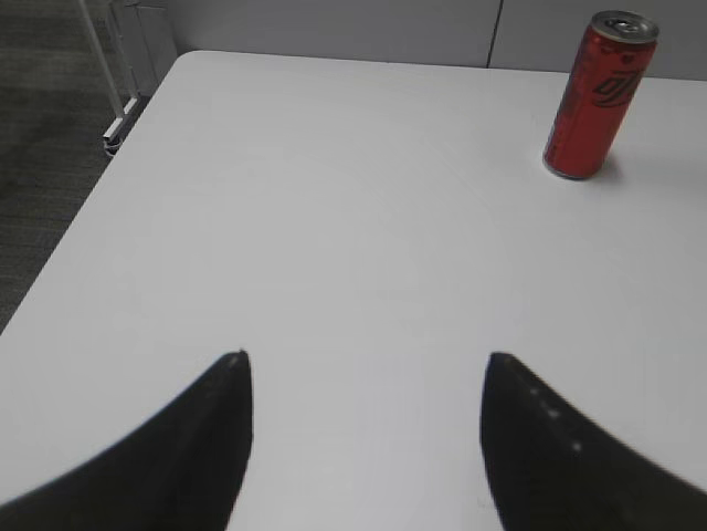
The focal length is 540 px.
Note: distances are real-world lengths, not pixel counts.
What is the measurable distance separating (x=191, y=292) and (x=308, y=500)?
7.42 inches

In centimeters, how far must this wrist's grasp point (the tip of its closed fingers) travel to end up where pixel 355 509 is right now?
24.3

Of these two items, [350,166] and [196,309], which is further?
[350,166]

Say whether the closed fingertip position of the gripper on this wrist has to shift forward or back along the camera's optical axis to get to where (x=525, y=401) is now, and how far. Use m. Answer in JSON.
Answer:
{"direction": "back", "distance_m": 0.025}

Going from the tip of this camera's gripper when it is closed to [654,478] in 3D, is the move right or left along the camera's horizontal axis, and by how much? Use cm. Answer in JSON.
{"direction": "right", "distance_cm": 3.7}

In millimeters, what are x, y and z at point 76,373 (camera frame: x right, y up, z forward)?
(-198, -87, 387)

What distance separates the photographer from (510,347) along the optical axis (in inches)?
15.98

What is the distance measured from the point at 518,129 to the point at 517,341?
0.273 meters

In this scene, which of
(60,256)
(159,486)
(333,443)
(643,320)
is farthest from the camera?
(60,256)

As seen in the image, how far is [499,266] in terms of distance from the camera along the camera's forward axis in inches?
18.11

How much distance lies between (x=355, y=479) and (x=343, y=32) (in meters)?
0.515

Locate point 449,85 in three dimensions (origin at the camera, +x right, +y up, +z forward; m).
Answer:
(0.110, 0.195, 0.647)

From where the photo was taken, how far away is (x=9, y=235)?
142.0 cm

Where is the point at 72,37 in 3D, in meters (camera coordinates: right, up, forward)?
(-1.101, 0.824, 2.119)

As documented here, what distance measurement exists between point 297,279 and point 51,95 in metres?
1.801

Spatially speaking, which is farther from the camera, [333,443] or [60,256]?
[60,256]

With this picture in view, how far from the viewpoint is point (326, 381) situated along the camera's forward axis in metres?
0.385

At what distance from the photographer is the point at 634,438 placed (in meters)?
0.361

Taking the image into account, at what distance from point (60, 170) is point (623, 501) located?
1.787 metres

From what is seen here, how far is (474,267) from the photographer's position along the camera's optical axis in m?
0.459

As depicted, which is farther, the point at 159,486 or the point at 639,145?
the point at 639,145

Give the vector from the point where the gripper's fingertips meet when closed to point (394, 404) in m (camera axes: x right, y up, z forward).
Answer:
(0.024, -0.074, 0.254)

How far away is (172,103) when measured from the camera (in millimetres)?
615

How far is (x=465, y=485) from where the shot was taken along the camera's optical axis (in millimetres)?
339

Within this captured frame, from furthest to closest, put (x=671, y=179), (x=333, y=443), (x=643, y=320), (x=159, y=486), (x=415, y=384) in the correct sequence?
(x=671, y=179) > (x=643, y=320) > (x=415, y=384) > (x=333, y=443) > (x=159, y=486)

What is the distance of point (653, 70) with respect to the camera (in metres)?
0.657

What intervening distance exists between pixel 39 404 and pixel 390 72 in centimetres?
50.7
